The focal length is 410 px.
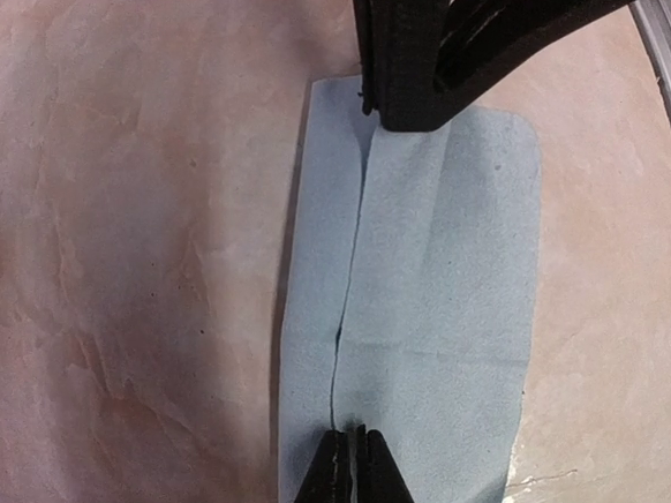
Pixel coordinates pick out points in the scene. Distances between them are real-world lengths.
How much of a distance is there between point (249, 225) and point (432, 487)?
97mm

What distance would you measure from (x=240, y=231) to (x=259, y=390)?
0.047 m

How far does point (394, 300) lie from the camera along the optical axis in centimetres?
11.1

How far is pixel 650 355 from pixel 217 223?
151 mm

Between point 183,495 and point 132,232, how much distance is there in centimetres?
8.8

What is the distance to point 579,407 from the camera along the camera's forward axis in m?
0.108

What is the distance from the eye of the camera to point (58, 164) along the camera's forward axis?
122 mm

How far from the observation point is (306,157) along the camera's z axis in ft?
0.381

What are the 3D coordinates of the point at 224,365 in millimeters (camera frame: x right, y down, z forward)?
(-33, 33, 114)

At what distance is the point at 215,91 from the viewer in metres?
0.121

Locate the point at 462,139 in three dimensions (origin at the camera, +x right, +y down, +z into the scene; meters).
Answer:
(0.038, -0.034, 0.116)

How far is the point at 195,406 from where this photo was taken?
0.373 feet

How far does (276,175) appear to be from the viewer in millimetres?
118

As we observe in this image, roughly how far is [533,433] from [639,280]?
62mm

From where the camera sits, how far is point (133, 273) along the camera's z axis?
0.117m

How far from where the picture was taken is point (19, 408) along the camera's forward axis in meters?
0.116

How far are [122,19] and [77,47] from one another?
0.022 metres

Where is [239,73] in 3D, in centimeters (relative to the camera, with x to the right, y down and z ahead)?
(-3.1, -5.7, 12.1)
